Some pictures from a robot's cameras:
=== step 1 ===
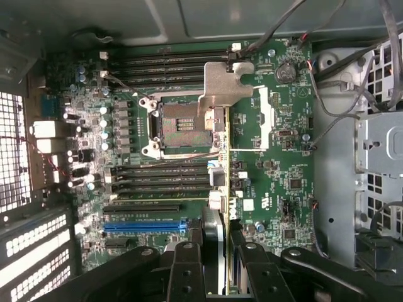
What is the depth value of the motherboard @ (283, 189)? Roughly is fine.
28 cm.
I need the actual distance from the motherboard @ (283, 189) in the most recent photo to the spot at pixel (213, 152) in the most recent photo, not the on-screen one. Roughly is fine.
9 cm.
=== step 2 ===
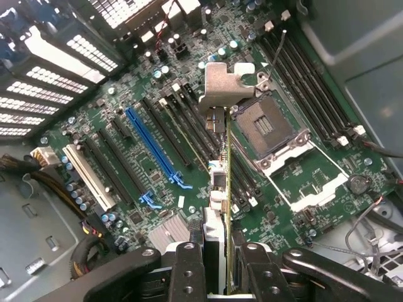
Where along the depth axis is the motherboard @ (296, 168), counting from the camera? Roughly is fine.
28 cm.
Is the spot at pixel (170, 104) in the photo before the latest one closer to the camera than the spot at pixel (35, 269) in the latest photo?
No.
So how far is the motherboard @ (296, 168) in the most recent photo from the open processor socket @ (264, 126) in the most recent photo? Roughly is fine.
6 cm.
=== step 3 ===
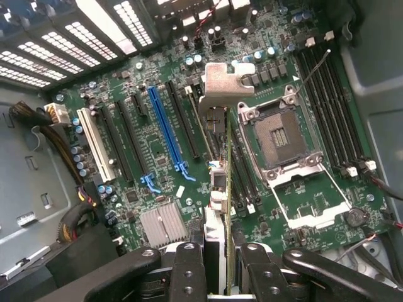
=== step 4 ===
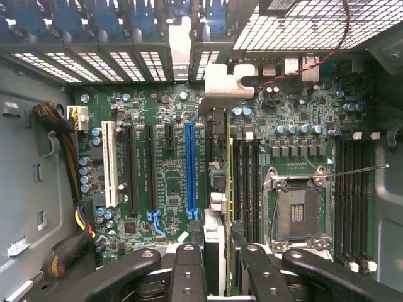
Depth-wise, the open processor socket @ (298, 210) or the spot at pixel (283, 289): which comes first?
The spot at pixel (283, 289).
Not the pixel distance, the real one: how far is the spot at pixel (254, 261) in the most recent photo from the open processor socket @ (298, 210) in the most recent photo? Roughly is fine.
20 cm.
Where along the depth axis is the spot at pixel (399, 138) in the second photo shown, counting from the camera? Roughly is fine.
24 cm.
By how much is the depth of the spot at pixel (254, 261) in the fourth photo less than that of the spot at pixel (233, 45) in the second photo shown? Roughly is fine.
17 cm.
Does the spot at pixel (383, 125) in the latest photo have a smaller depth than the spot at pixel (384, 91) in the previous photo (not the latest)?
No.
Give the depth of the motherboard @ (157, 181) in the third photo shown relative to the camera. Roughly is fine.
29 cm.
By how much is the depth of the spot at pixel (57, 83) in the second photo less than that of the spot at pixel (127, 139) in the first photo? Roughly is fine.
5 cm.
